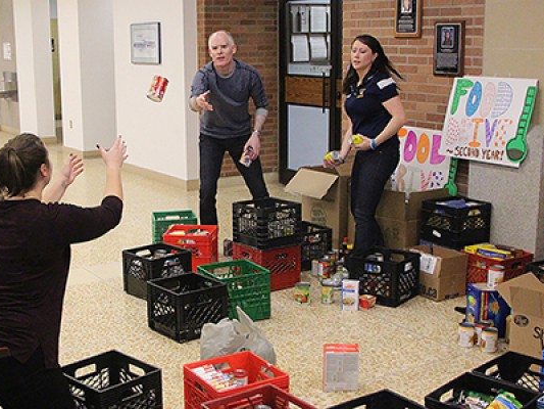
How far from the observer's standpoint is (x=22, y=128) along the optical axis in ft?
42.6

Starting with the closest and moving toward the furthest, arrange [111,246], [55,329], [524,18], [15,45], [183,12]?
[55,329] → [524,18] → [111,246] → [183,12] → [15,45]

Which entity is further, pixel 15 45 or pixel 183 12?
pixel 15 45

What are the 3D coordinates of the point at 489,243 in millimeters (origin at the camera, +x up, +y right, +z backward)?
(-259, 1435, -5379)

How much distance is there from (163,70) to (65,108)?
10.4 feet

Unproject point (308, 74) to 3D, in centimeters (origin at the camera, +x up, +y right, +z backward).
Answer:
(132, 37, -825)

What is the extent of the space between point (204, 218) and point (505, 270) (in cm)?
216

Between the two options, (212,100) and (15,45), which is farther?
(15,45)

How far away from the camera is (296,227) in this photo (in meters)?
5.35

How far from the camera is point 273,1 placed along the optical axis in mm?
8642

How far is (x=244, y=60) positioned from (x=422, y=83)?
9.68ft

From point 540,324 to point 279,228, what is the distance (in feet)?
6.25

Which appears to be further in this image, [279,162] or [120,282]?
[279,162]

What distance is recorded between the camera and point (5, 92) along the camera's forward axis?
13536mm

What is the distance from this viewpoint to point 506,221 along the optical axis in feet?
17.4

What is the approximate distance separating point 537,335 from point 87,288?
110 inches

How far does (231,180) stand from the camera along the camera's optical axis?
878 centimetres

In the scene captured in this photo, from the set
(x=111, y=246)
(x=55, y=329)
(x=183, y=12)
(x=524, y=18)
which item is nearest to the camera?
(x=55, y=329)

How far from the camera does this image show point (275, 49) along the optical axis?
8.71 metres

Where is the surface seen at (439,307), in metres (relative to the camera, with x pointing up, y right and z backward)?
(-0.61, 0.99, -4.83)

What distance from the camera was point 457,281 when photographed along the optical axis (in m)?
5.00

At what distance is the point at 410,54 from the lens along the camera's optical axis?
19.9ft

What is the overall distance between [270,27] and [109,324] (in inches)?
194
